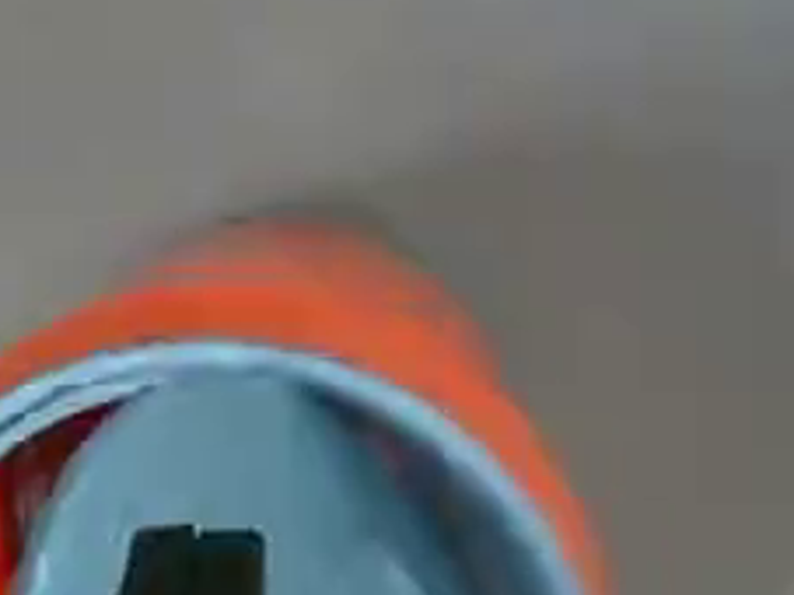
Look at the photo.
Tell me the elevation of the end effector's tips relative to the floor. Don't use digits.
Thirty-two centimetres
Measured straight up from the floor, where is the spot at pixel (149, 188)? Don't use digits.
Zero centimetres
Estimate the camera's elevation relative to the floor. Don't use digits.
Forty-seven centimetres
